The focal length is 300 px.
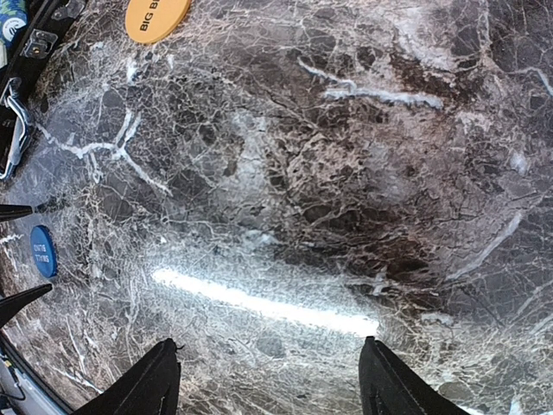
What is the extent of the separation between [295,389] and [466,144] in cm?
14.3

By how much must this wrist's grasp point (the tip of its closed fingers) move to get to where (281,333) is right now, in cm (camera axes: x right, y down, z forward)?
(0.6, 0.9, 4.2)

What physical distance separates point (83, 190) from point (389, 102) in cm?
19.1

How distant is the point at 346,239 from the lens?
0.387 ft

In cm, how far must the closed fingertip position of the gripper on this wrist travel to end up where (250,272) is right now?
4.9

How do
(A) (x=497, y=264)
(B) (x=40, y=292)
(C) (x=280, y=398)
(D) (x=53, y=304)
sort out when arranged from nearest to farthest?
(A) (x=497, y=264), (C) (x=280, y=398), (B) (x=40, y=292), (D) (x=53, y=304)

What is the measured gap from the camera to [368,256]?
115 mm

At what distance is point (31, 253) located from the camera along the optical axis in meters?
0.230

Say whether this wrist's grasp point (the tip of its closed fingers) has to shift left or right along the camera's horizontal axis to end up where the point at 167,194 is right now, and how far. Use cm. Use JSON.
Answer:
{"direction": "left", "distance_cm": 5.3}

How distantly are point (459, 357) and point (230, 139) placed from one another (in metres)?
0.146

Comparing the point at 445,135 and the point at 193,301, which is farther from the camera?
the point at 193,301

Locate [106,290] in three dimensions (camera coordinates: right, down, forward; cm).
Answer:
(-11.4, 5.8, 18.3)

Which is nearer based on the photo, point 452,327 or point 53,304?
point 452,327

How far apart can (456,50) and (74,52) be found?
0.777 feet

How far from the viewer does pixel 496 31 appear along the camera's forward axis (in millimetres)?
80

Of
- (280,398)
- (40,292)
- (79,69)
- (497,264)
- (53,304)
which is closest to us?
(497,264)

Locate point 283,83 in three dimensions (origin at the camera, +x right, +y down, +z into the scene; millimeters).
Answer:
(6, -53, 117)

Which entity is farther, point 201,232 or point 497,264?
point 201,232

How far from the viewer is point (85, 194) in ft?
0.580

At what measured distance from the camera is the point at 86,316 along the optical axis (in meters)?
0.202

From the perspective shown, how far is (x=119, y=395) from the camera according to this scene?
0.058m

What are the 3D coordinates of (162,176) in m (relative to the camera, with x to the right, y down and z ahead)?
(-0.055, -0.016, 0.148)

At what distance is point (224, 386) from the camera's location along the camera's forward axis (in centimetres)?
15.7

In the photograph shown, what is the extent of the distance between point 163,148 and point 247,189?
52 mm

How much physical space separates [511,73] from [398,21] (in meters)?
0.051

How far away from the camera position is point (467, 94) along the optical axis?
0.091 m

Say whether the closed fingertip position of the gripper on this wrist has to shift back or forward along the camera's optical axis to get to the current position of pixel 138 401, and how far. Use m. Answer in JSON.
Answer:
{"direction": "back", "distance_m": 0.033}
